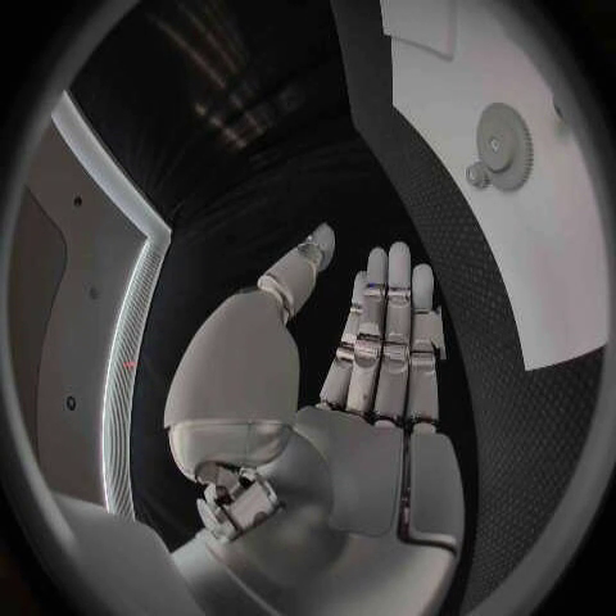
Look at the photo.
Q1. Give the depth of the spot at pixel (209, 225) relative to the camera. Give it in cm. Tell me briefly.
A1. The distance from the camera to the spot at pixel (209, 225) is 121.5 cm.

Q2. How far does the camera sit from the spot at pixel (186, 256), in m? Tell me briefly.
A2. The z-distance from the camera to the spot at pixel (186, 256) is 1.236 m.

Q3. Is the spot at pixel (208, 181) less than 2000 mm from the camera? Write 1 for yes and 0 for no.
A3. 1

